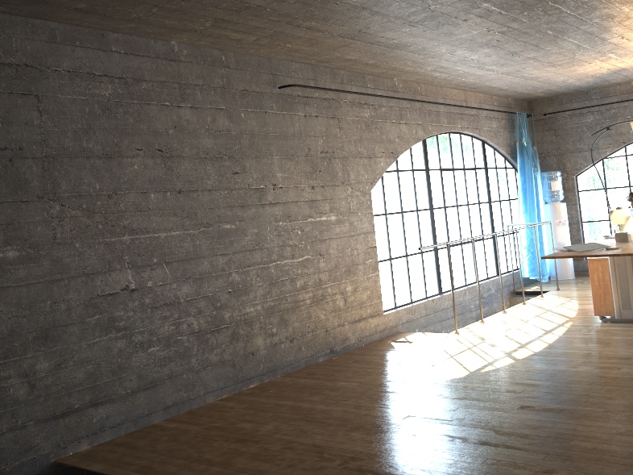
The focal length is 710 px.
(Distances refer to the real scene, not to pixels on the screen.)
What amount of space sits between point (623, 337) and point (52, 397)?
14.1 feet

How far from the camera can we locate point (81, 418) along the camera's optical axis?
13.7 feet

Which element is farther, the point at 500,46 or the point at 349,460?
the point at 500,46

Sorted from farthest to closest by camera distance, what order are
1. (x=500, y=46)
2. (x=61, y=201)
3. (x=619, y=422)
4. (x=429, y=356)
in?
(x=500, y=46), (x=429, y=356), (x=61, y=201), (x=619, y=422)

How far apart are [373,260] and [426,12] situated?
8.58 ft

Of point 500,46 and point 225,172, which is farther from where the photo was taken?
point 500,46

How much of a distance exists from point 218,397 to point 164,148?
5.80ft

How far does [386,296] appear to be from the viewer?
2139 centimetres

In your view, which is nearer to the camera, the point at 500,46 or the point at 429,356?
the point at 429,356

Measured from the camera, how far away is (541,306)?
7.69 metres

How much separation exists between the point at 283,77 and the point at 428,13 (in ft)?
4.83

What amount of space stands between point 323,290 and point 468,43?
2.42 metres

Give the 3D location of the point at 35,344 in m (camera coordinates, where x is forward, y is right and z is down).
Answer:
(3.98, -1.56, 0.59)

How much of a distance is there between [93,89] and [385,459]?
2.74 m

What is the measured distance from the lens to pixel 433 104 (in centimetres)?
787

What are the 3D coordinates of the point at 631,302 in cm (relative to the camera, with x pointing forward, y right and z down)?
(635, 275, 55)

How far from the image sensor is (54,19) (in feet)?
13.4

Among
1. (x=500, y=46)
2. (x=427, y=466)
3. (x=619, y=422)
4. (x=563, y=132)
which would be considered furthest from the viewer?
(x=563, y=132)

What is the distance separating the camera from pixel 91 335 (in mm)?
4261

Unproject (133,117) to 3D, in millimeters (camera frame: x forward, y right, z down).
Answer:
(4570, -1198, -783)

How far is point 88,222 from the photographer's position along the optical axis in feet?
14.0

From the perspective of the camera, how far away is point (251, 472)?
358 centimetres

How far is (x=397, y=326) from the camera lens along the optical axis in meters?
6.98
